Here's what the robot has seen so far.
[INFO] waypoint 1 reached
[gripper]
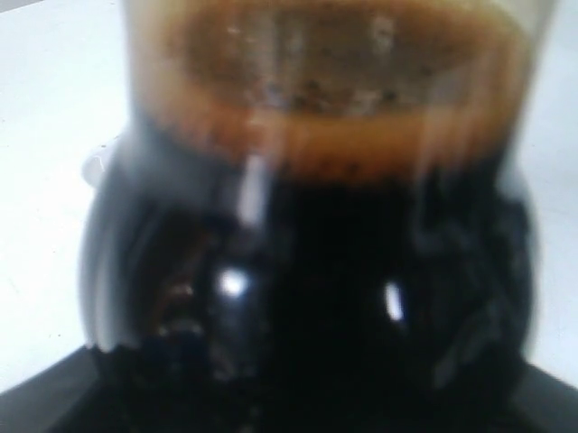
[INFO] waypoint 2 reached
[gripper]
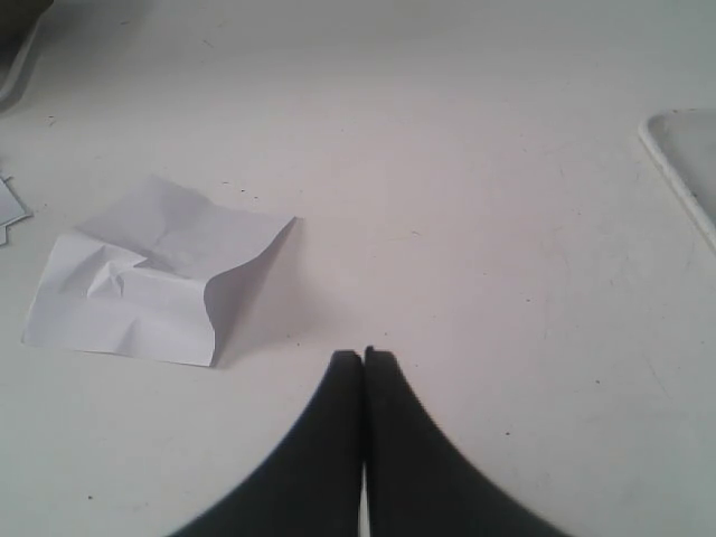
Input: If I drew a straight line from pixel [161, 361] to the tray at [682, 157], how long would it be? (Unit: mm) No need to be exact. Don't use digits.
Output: three hundred sixty-eight millimetres
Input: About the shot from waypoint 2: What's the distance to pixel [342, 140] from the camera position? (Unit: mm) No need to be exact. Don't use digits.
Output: four hundred sixteen millimetres
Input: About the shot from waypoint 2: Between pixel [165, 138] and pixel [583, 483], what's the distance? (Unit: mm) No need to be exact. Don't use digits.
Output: three hundred fifty-five millimetres
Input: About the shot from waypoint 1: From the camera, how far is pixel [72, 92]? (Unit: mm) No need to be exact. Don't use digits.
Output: three hundred ninety-nine millimetres
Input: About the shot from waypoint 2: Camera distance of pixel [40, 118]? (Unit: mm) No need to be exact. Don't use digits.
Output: four hundred forty-six millimetres
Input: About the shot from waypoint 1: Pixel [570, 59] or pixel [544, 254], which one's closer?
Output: pixel [544, 254]
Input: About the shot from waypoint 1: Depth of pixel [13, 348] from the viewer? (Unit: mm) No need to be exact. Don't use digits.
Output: two hundred twenty-one millimetres
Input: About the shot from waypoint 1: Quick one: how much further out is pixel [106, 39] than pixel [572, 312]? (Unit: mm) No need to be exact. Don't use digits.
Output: two hundred forty-three millimetres
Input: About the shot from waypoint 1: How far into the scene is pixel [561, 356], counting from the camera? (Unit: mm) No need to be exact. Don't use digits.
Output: two hundred thirteen millimetres
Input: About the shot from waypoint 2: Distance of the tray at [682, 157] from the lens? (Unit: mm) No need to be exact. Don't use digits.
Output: three hundred ninety-three millimetres
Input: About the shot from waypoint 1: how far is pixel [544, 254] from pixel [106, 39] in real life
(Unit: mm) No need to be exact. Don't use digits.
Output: four hundred fifty millimetres
